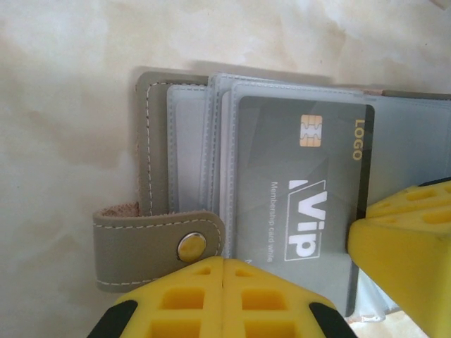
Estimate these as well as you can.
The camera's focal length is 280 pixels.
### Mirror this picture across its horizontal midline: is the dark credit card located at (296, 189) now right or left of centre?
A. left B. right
B

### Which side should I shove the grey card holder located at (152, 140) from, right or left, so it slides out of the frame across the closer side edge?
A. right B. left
A

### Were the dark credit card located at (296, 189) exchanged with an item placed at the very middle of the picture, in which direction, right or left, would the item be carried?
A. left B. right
B

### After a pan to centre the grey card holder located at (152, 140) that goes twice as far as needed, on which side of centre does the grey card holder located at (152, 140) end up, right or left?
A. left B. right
B

